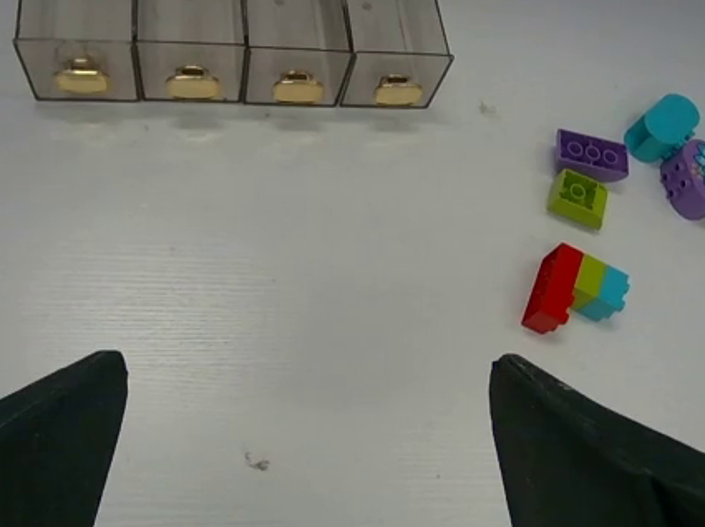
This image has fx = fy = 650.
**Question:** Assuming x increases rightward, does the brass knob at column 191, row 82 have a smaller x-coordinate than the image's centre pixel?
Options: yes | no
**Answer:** yes

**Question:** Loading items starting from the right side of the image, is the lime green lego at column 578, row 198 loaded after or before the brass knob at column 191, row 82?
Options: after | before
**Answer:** before

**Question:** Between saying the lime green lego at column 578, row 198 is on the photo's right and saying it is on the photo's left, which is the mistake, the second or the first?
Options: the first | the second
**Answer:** the second

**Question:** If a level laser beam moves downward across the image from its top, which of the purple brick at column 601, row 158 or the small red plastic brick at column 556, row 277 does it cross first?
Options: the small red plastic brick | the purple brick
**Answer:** the purple brick

